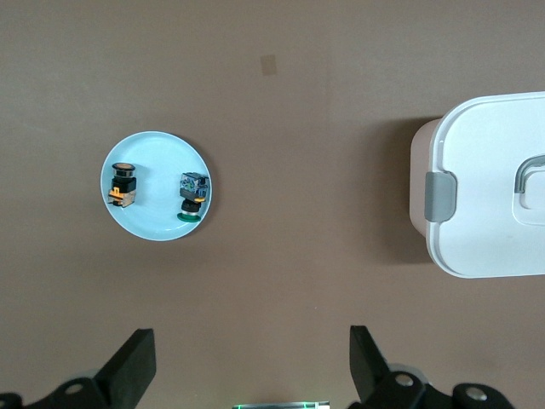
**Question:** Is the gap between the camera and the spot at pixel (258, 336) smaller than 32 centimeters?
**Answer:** No.

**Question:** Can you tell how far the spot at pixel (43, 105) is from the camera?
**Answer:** Approx. 54.0 centimeters.

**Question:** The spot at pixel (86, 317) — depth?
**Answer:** Approx. 62.5 centimeters.

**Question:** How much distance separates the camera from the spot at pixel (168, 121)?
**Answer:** Approx. 54.6 centimeters.

